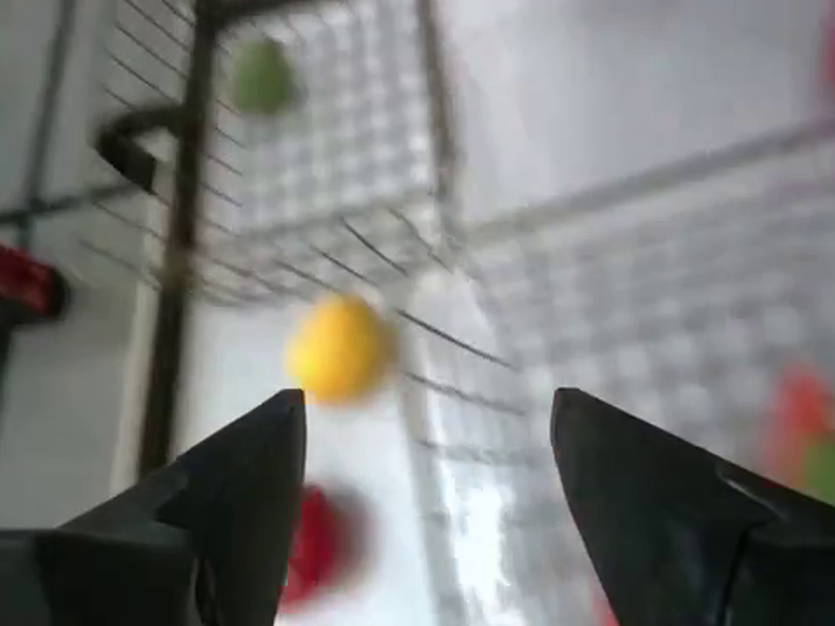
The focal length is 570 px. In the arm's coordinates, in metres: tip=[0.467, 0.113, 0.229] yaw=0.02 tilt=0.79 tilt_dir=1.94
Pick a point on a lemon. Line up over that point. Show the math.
Lemon: pixel (339, 346)
Spot straight below the gripper: (536, 501)
Gap right in the image ≈ -0.098 m
Gap up in the image ≈ 0.086 m
Image right, in the arm's axes = (cos(yaw), sin(yaw)) = (cos(0.02), sin(0.02)) = (1.000, 0.020)
Image up, in the arm's axes = (-sin(yaw), cos(yaw)) = (-0.020, 1.000)
Move = gap right · image right + gap up · image up = -0.098 · (1.000, 0.020) + 0.086 · (-0.020, 1.000) = (-0.100, 0.084) m
New position = tip + move = (0.467, 0.113) + (-0.100, 0.084) = (0.367, 0.197) m
Length of the move = √((-0.100)² + 0.084²) = 0.131 m
Lined up already (within 0.02 m)? 0.131 ≥ 0.02, so no
